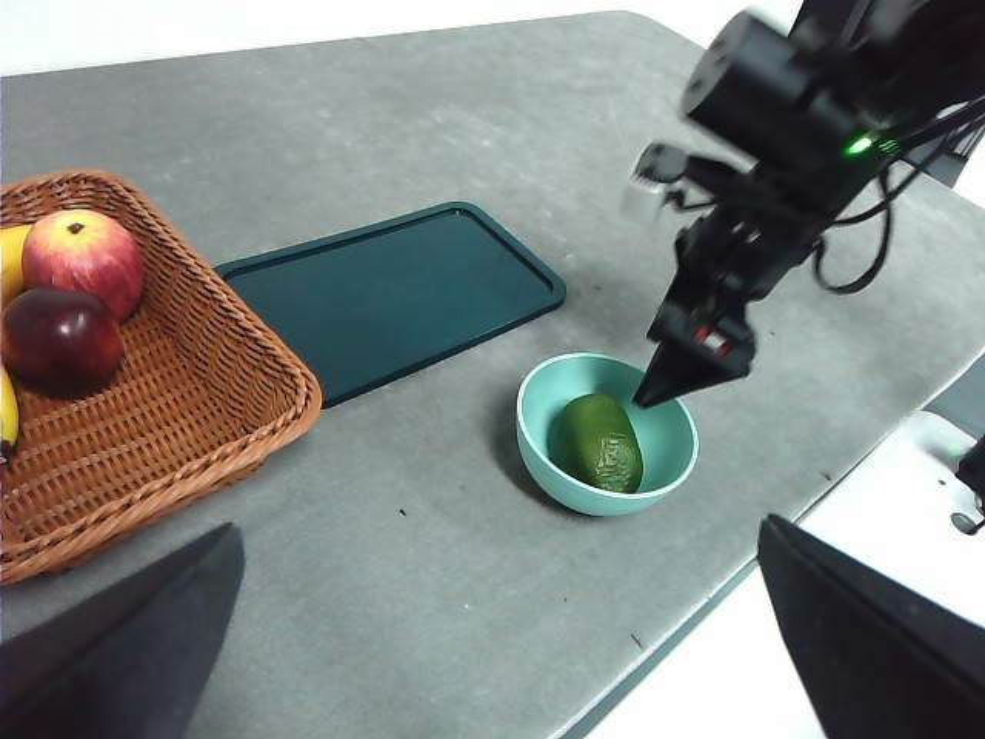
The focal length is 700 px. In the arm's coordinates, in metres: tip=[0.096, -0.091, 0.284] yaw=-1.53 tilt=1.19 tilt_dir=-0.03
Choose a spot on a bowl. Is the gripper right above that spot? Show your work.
Bowl: at (530, 416)
Where the gripper would land: below the picture
Error right in the picture ~ 0.057 m
Error up in the picture ~ 0.260 m
Picture right, in the arm's axes = (cos(yaw), sin(yaw)) = (cos(-1.53), sin(-1.53)) = (0.041, -0.999)
Picture up, in the arm's axes = (-sin(yaw), cos(yaw)) = (0.999, 0.041)
Move = error right * picture right + error up * picture up = 0.057 * (0.041, -0.999) + 0.260 * (0.999, 0.041) = (0.262, -0.046) m
Goal = tip + move = (0.096, -0.091) + (0.262, -0.046) = (0.358, -0.137) m
Distance to move = sqrt(0.262**2 + (-0.046)**2) = 0.266 m
Lined up (within 0.02 m)? 0.266 >= 0.02, so no
